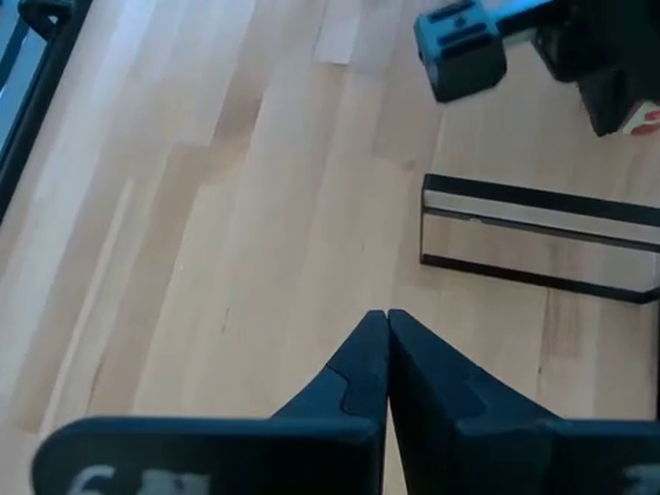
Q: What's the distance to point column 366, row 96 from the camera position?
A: I'd estimate 0.502 meters.
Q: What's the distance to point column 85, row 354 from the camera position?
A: I'd estimate 0.475 meters.
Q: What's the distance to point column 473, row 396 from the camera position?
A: I'd estimate 0.063 meters.
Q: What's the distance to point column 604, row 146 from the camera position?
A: I'd estimate 0.437 meters.
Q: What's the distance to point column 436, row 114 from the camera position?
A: I'd estimate 0.481 meters.
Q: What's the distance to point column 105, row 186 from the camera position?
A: I'd estimate 0.532 meters.
